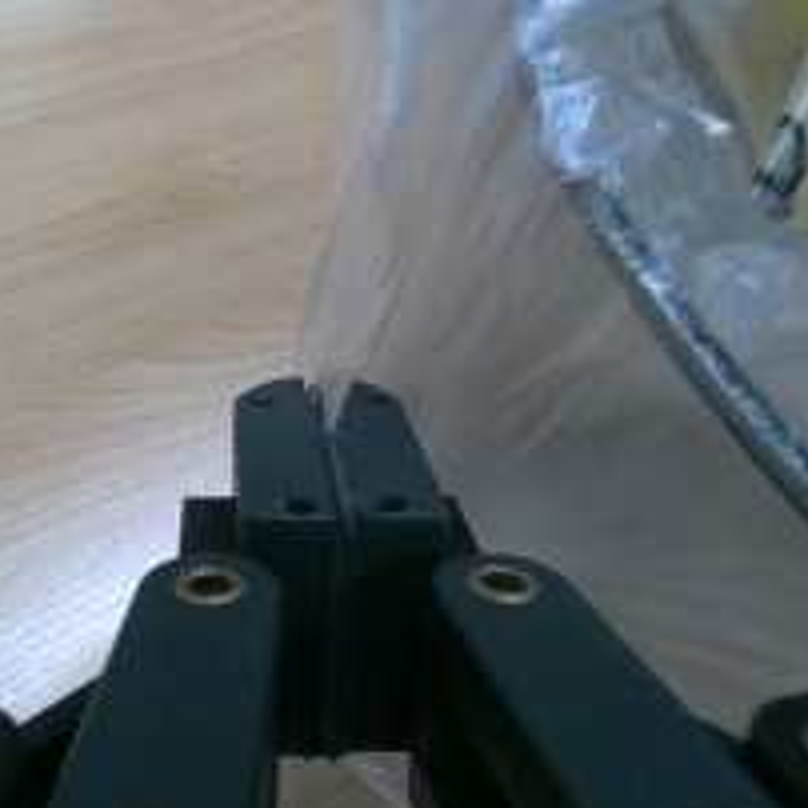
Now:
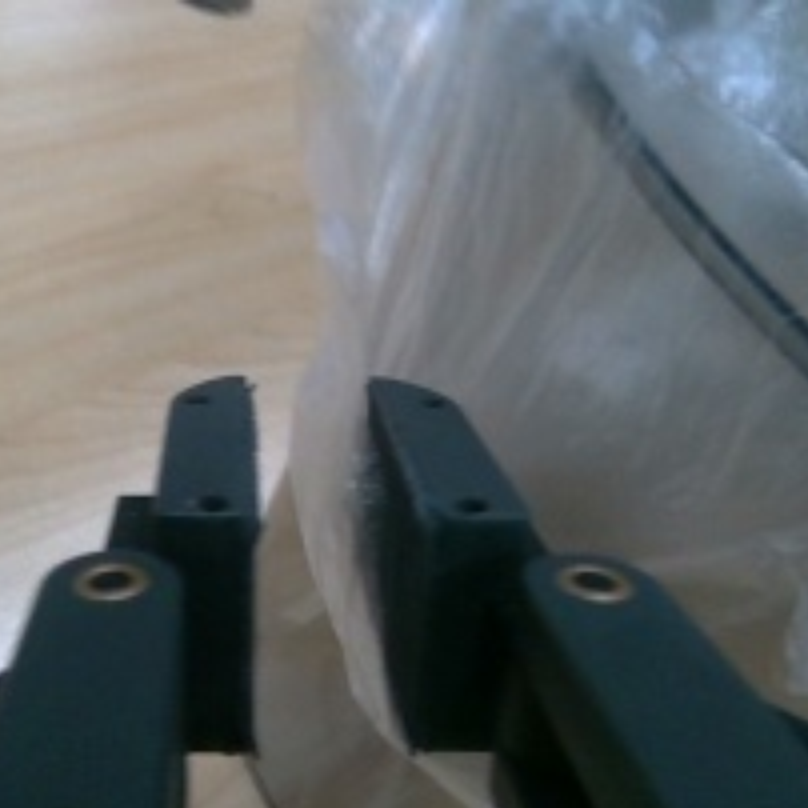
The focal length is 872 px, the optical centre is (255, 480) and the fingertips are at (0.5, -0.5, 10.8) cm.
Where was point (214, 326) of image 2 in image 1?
[173, 320]
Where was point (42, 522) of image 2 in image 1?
out of view
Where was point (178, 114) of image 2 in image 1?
[138, 93]
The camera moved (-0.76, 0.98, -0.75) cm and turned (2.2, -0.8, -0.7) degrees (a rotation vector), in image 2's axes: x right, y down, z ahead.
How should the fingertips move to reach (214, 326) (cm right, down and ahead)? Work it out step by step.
Same point in image 1: (173, 320)
Lens distortion: small
Corrected for the turn = (173, 320) rotated by (-2.2, 0.8, 0.7) degrees = (187, 354)
Parallax in y = 354 − 326 = 28 px
Pixels from centre = 354 − 480 = -126 px
Depth = (focal length × move down − pixels from centre × move ahead) ÷ parallax = (872 × 0.98 − (-126) × (-0.75)) ÷ 28 = (854.56 − 94.5) ÷ 28 = 760.06 ÷ 28 = 27.1 cm
Right of the camera = (x − centre x) × depth ÷ focal length = (214 − 255) × 27.1 ÷ 872 = -1.3 cm
Down from the camera = (y − centre y) × depth ÷ focal length = (326 − 480) × 27.1 ÷ 872 = -4.8 cm
From the fingertips = (right, down, depth) − fingertips = (-1.3, -4.8, 27.1) − (0.5, -0.5, 10.8) = (-1.8, -4.3, 16.3) cm
Between the fingers? no
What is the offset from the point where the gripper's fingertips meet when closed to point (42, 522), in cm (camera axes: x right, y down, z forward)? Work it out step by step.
Same point in image 1: out of view, so can't triangulate
Estimated depth ≈ 21.8 cm
Right of the camera = (x − centre x) × depth ÷ focal length = (42 − 255) × 21.8 ÷ 872 = -5.3 cm
Down from the camera = (y − centre y) × depth ÷ focal length = (522 − 480) × 21.8 ÷ 872 = 1.1 cm
From the fingertips = (right, down, depth) − fingertips = (-5.3, 1.1, 21.8) − (0.5, -0.5, 10.8) = (-5.8, 1.6, 11.0) cm
Between the fingers? no
